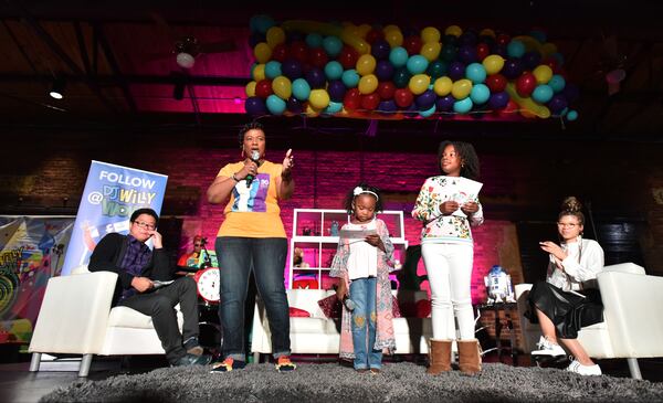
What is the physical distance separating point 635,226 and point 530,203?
1.92 metres

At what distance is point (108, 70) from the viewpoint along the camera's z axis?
6691 millimetres

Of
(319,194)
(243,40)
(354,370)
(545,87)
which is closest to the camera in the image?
(354,370)

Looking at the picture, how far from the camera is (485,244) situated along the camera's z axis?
281 inches

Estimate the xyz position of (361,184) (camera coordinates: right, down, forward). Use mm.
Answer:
(211, -115, 2764)

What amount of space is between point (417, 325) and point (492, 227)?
4.47 m

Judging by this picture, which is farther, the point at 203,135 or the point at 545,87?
the point at 203,135

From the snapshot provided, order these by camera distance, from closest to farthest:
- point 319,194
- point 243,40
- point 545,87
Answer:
point 545,87 → point 243,40 → point 319,194

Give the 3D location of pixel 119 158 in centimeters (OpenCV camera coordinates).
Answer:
(-394, -80, 739)

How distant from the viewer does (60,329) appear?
2.77 meters

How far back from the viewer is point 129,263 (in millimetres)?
3008

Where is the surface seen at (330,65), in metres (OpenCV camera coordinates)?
(-0.01, -1.41, 4.12)

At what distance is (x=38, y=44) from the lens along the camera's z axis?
19.9 feet

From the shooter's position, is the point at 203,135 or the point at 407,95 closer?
the point at 407,95

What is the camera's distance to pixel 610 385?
180 cm

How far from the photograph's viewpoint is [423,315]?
360 centimetres

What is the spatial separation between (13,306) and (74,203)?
2.10m

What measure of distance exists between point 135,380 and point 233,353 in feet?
1.75

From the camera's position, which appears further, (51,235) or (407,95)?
(51,235)

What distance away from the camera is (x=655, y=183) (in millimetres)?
7641

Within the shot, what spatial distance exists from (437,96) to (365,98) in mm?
769

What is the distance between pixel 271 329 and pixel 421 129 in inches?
238

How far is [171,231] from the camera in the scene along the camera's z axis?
692cm
